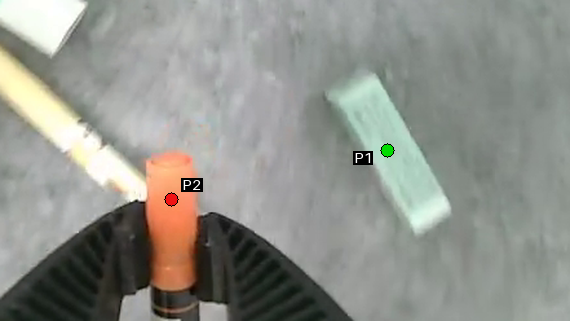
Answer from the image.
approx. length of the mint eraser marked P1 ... 6.6 cm
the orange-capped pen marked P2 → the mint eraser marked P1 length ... 12.0 cm
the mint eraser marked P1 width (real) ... 1.9 cm
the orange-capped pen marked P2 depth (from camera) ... 12.1 cm
